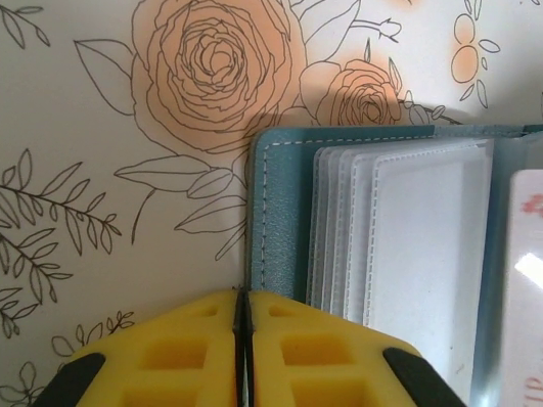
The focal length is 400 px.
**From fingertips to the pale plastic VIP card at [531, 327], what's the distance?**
I'd put it at 8.8 cm.

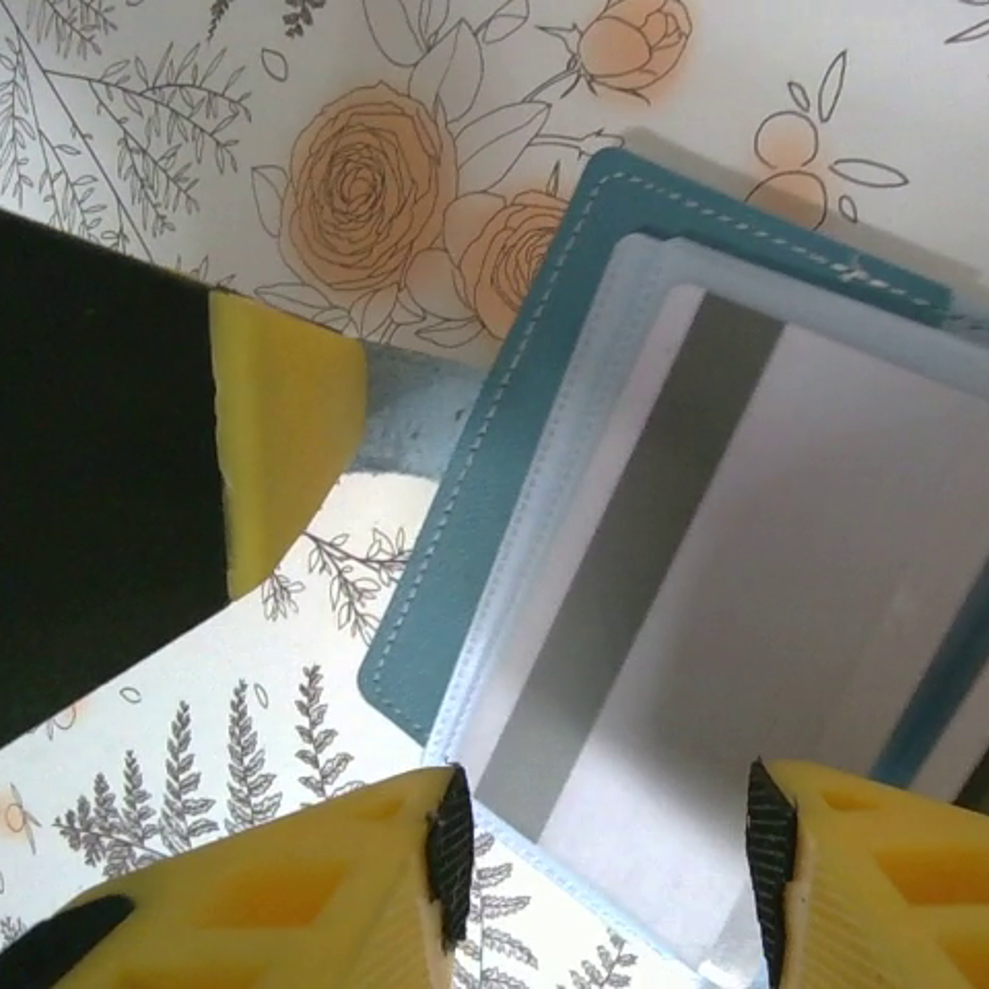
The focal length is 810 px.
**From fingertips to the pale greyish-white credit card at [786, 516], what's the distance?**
I'd put it at 4.3 cm.

